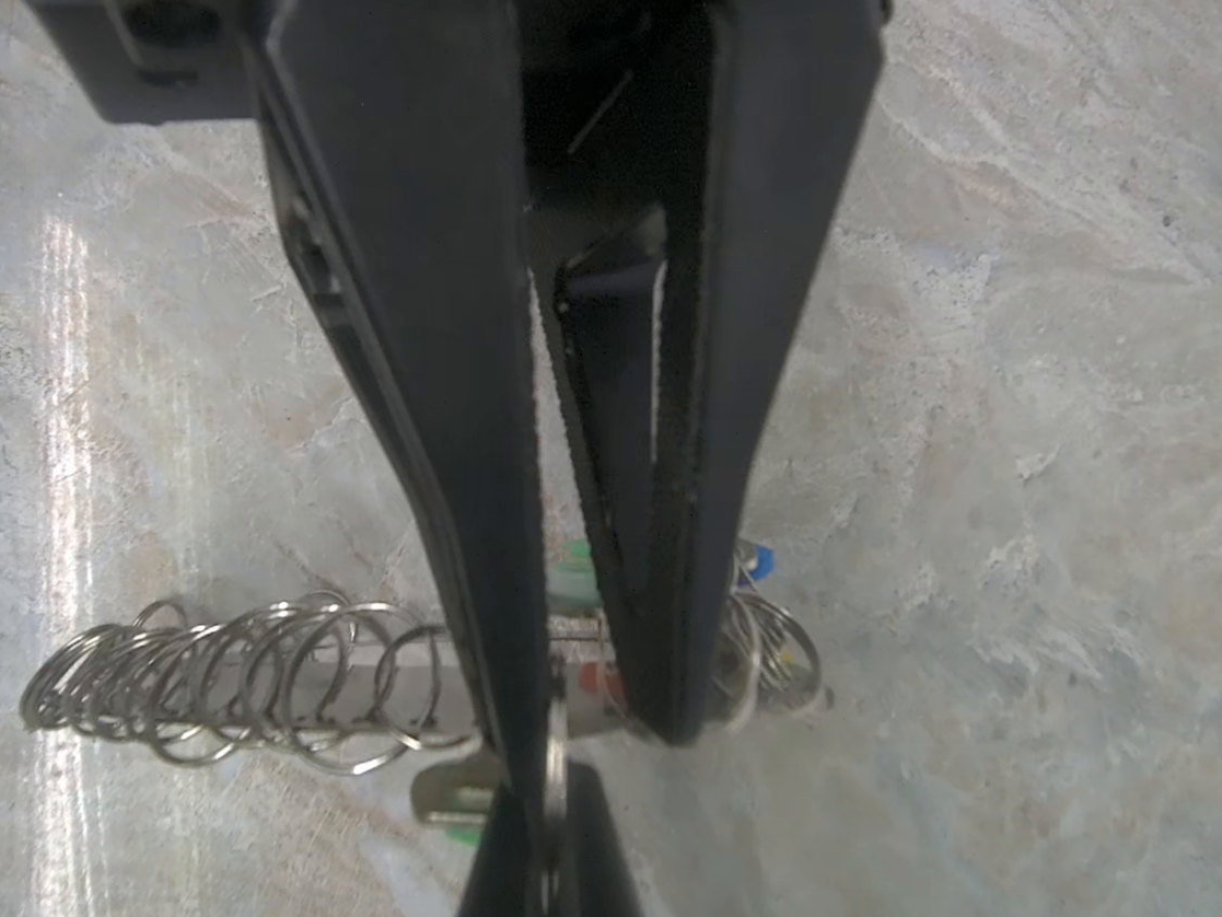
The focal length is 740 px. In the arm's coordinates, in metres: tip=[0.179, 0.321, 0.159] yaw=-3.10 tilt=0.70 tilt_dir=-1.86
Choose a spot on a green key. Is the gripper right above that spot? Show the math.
Green key: pixel (454, 804)
Where the gripper would land: (415, 645)
Gap right in the picture: about -0.008 m (measured parallel to the ground, though from here the point appears right of the landing spot)
Gap up in the picture: about -0.004 m
Picture right, in the arm's axes = (cos(yaw), sin(yaw)) = (cos(-3.10), sin(-3.10)) = (-0.999, -0.042)
Picture up, in the arm's axes = (-sin(yaw), cos(yaw)) = (0.042, -0.999)
Move = gap right * picture right + gap up * picture up = -0.008 * (-0.999, -0.042) + (-0.004) * (0.042, -0.999) = (0.008, 0.004) m
New position = tip + move = (0.179, 0.321) + (0.008, 0.004) = (0.187, 0.325) m
Length of the move = sqrt(0.008^2 + 0.004^2) = 0.009 m
Lined up (within 0.02 m)? 0.009 < 0.02, so yes
